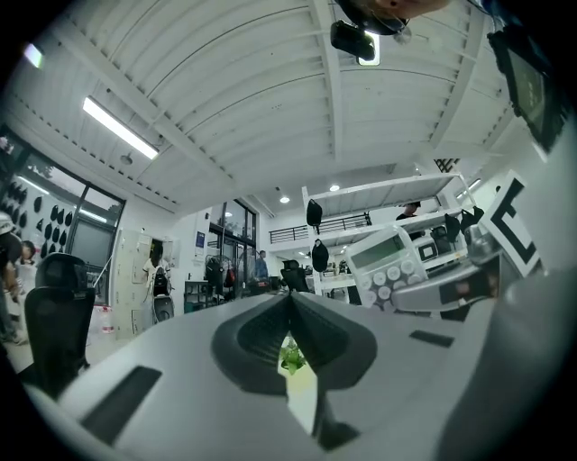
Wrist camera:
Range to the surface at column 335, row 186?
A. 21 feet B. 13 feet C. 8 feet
A.
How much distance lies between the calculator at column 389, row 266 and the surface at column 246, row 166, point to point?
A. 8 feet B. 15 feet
A.
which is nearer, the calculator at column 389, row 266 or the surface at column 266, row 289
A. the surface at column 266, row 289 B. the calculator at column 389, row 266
B.
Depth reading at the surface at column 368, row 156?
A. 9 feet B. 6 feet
B.
